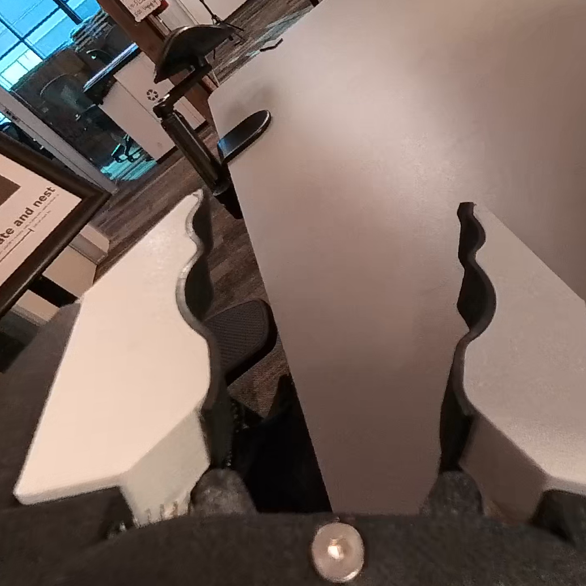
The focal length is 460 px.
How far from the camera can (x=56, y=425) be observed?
0.243ft

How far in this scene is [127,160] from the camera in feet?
15.50

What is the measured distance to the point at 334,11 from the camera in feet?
1.85

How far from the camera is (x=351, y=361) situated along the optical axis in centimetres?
21.3

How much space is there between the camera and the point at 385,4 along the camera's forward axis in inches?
18.28

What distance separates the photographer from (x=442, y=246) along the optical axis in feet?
0.71

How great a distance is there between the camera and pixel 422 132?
281mm
